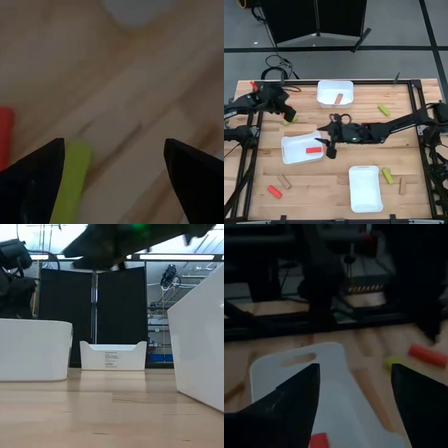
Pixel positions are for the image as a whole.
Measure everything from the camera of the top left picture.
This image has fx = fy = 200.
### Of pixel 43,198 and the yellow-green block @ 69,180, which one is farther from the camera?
The yellow-green block @ 69,180

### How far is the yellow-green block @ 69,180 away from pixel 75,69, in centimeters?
11.8 centimeters

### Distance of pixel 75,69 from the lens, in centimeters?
22.3 centimeters

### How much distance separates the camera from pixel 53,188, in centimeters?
8.5 centimeters

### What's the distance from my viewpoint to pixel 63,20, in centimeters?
23.0 centimeters

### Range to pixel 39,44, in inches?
8.5 inches

